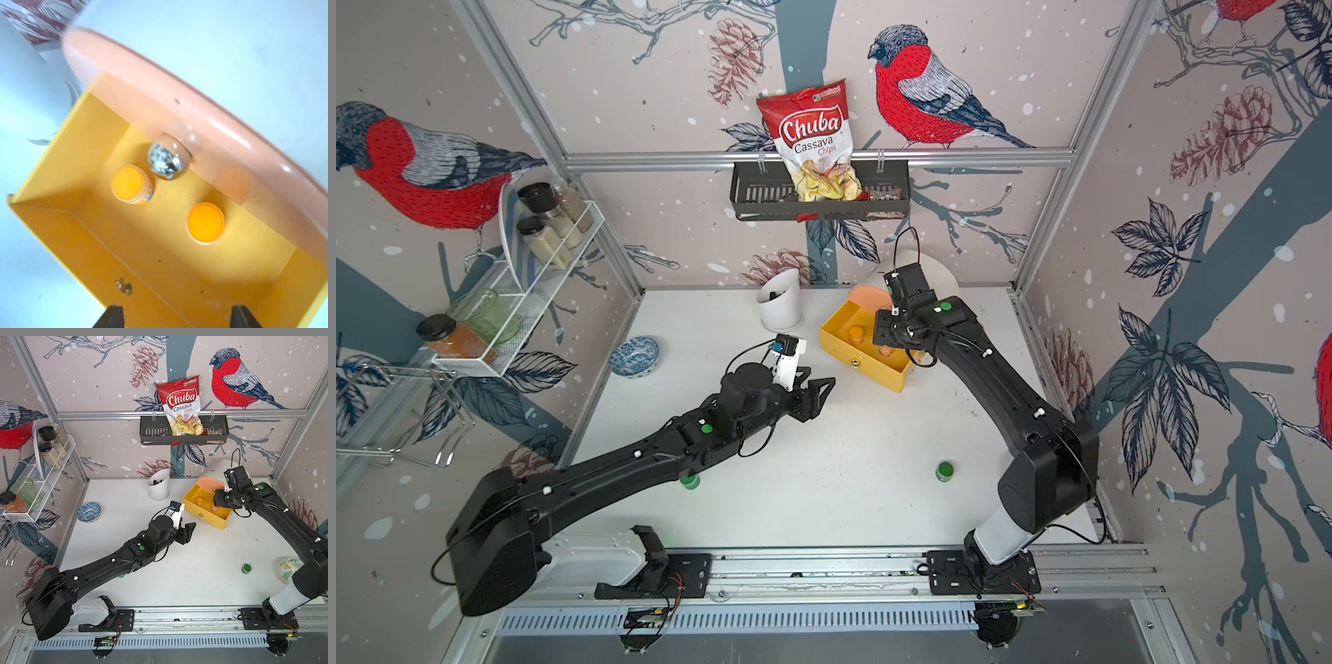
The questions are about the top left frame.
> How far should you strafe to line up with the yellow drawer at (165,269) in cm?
left by 1.1
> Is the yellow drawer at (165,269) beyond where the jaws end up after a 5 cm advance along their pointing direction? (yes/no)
Yes
